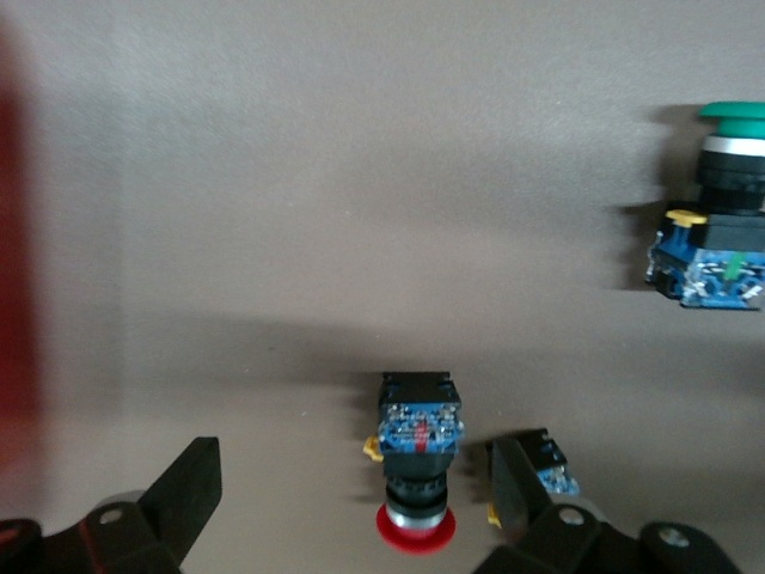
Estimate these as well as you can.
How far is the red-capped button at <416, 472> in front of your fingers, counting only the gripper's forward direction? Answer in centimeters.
4cm.

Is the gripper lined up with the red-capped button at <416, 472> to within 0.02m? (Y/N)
N.

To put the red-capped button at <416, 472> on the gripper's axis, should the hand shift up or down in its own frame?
Down.

